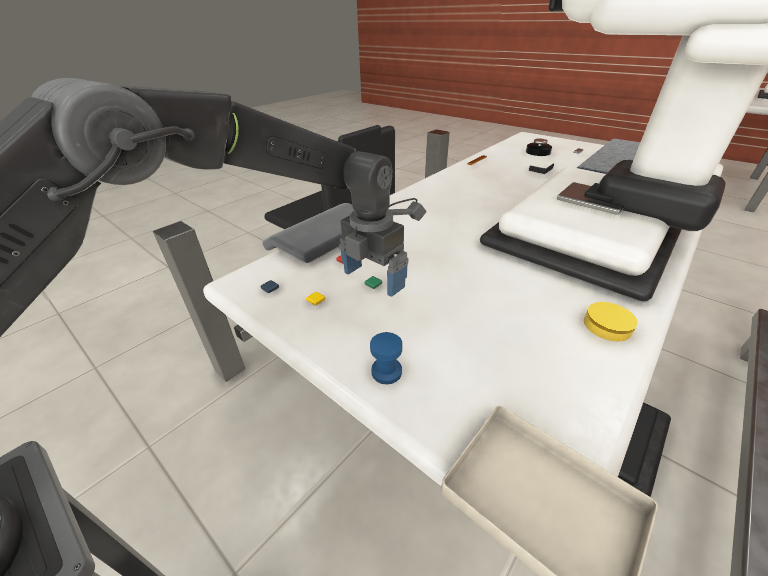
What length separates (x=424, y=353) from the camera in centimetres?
69.7

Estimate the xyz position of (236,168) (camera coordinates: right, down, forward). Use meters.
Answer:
(-1.578, -1.278, 3.883)

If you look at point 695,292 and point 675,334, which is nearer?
point 675,334

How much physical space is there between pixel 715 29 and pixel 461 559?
1.38m

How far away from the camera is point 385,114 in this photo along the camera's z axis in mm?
5868

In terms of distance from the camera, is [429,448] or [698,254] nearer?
[429,448]

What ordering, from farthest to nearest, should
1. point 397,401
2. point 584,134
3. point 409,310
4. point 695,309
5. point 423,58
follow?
point 423,58 → point 584,134 → point 695,309 → point 409,310 → point 397,401

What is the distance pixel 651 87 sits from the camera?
13.120 feet

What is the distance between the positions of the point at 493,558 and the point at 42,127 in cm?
135.1

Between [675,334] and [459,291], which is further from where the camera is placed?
[675,334]

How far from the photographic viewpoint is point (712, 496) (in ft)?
3.94

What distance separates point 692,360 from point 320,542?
1.76 m

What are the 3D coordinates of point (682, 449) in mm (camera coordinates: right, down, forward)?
(1095, 592, 1332)

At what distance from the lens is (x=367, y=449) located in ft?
4.43

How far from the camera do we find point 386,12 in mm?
5587

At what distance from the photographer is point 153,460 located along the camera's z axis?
1329 mm

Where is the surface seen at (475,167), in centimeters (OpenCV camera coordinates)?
(38.6, -50.8, 153.1)

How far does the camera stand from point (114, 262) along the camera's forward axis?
7.932ft

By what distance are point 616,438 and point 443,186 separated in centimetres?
102.7

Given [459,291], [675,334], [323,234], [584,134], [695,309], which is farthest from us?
[584,134]

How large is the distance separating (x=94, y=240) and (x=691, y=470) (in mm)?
3627

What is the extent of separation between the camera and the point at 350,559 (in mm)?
1078

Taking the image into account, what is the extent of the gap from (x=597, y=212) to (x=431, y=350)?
0.61 metres
